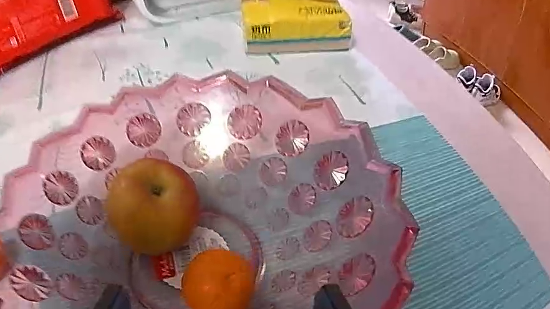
Using the usual image convention with the origin at the top-left corner, which has a greater row index: the orange near (218,283) or the apple? The orange
Cropping away the lower part of the picture bit by bit, which of the apple or the orange near (218,283) is the last to remain? The apple
